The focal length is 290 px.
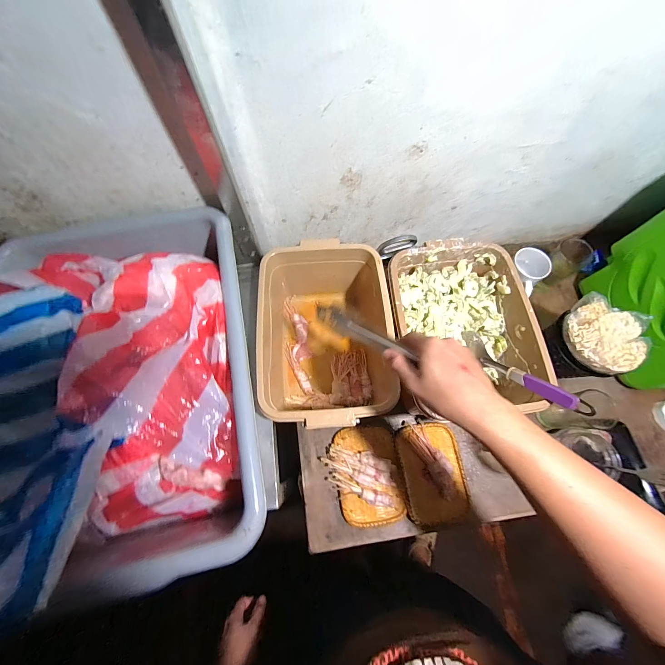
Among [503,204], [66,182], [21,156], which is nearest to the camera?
[21,156]

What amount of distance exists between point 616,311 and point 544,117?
0.37m

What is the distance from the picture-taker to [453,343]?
13.19 inches

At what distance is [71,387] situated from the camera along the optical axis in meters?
0.30

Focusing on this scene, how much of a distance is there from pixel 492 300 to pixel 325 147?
0.44m

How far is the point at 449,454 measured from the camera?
2.010 ft

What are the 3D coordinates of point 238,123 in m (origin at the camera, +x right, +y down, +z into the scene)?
(-0.131, -0.291, 0.402)

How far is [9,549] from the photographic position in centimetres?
24.8

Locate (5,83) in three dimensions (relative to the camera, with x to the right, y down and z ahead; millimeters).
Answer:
(-372, -283, 329)

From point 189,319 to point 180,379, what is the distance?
0.09 m

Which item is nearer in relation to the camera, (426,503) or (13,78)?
(13,78)

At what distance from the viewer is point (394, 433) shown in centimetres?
62.0

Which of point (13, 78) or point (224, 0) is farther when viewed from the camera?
point (13, 78)

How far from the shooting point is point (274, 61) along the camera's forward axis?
34.1cm

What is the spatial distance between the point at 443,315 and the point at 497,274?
13.3cm

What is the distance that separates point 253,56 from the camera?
1.094 ft

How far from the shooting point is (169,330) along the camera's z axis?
1.314 ft

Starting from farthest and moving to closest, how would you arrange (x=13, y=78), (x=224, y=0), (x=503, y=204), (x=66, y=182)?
(x=503, y=204) > (x=66, y=182) > (x=13, y=78) > (x=224, y=0)

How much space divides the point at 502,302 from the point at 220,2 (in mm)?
610

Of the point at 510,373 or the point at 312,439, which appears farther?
the point at 312,439

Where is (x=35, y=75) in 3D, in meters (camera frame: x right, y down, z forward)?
(-0.335, -0.290, 0.326)

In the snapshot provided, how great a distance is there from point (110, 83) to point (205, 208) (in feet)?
0.60

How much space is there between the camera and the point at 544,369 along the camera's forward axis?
50.2 centimetres
